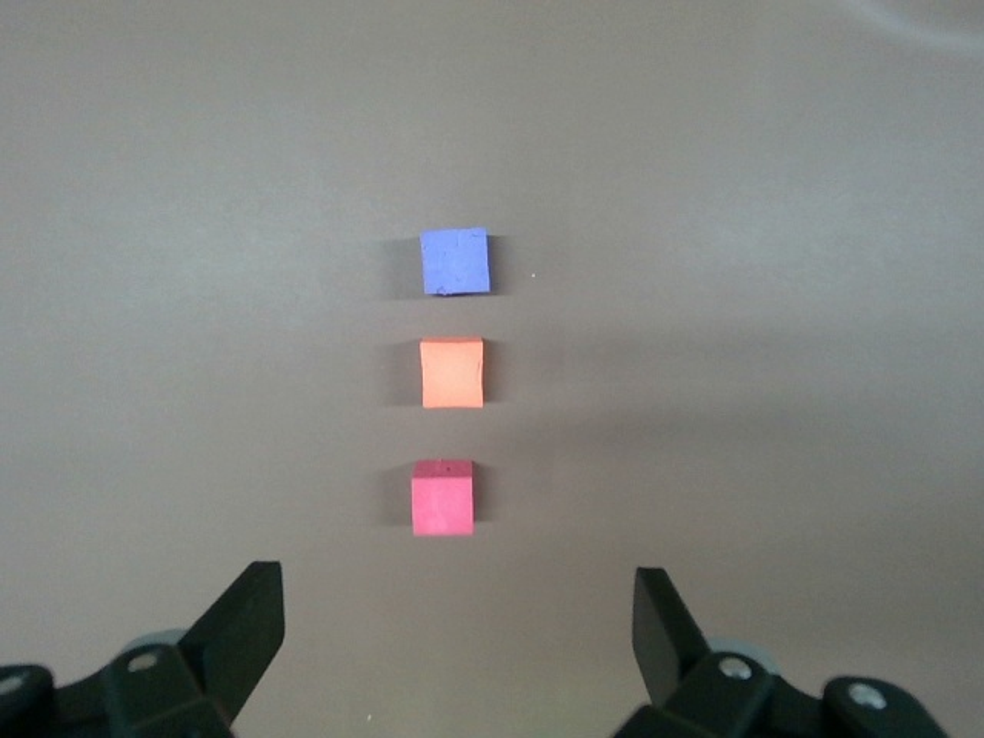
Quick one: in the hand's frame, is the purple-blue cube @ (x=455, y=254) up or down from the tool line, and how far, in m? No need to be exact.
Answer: up: 0.14
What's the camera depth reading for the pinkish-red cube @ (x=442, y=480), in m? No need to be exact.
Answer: 0.59
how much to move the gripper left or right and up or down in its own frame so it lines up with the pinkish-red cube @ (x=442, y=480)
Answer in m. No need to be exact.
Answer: left: 0.04, down: 0.08
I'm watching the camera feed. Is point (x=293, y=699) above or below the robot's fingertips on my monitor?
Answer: Below
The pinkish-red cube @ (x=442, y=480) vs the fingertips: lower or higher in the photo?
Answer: Higher
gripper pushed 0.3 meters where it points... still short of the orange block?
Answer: Yes
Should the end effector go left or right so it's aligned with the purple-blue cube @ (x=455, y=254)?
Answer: left
